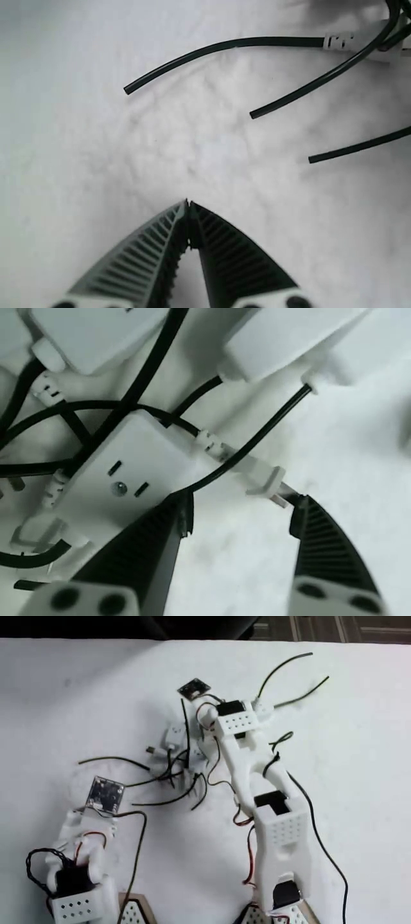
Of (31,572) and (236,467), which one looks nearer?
(236,467)

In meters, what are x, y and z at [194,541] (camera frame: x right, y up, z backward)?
(-0.004, -0.043, -0.149)

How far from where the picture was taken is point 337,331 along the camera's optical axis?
90 mm

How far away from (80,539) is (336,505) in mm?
120

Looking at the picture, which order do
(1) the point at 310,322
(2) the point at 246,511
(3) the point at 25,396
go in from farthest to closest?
(2) the point at 246,511
(3) the point at 25,396
(1) the point at 310,322

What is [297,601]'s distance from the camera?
0.237 feet

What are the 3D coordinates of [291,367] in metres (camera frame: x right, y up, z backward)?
(0.037, 0.038, -0.122)

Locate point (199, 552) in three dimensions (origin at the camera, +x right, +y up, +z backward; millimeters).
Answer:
(-1, -49, -151)

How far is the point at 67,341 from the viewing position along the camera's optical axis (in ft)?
0.317

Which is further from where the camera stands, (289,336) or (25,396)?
(25,396)

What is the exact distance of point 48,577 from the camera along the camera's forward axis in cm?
15.2

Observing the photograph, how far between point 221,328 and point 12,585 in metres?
0.164

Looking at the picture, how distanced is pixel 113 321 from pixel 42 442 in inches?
2.58

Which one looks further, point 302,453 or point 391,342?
point 302,453

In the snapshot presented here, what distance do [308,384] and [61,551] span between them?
0.126m

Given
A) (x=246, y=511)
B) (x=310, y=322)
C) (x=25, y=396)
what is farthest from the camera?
(x=246, y=511)

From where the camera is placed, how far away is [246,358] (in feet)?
0.313

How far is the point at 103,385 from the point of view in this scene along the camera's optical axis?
12.2 centimetres

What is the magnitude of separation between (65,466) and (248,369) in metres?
0.084

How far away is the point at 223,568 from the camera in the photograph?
0.508 feet

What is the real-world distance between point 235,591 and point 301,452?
0.277ft

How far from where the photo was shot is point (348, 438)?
0.133 meters

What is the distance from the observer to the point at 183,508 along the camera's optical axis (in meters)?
0.117
